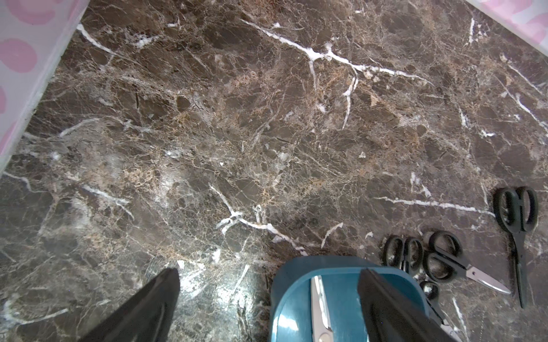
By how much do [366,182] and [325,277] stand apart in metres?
0.128

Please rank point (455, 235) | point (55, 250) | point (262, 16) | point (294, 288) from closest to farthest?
point (294, 288) → point (55, 250) → point (262, 16) → point (455, 235)

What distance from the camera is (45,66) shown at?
204 mm

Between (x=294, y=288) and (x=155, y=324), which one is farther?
(x=294, y=288)

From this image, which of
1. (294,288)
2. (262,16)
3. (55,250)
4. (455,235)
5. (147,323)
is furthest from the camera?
(455,235)

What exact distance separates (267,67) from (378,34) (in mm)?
172

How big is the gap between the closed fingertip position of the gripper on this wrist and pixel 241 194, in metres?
0.143

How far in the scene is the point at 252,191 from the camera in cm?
23.5

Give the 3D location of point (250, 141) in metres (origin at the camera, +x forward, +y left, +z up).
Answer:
(0.237, 0.022, 0.033)

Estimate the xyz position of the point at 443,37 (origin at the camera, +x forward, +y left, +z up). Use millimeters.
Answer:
(293, -269, 190)

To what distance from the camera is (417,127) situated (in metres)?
0.279

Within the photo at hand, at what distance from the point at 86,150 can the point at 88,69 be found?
0.274 ft

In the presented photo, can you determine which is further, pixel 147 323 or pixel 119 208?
pixel 119 208

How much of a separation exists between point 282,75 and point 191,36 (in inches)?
4.65

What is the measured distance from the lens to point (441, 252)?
263mm

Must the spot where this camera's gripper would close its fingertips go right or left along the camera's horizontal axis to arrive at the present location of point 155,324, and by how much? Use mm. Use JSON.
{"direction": "left", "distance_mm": 47}

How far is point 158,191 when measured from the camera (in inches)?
8.57

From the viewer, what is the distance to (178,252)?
0.219 meters

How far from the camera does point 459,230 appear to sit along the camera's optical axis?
0.936ft

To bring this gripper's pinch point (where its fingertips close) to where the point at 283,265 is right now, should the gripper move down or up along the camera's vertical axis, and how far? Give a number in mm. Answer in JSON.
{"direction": "down", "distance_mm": 56}

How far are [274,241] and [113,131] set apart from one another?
21.8cm

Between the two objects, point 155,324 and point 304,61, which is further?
point 304,61

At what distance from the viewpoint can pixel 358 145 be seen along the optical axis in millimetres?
262

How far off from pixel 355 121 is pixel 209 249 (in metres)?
0.244

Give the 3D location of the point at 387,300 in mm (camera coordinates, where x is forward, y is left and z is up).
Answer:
(77, -48, -49)

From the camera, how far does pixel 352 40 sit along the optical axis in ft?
0.875

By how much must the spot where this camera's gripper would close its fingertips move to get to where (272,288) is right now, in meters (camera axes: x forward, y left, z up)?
(0.121, -0.005, -0.074)
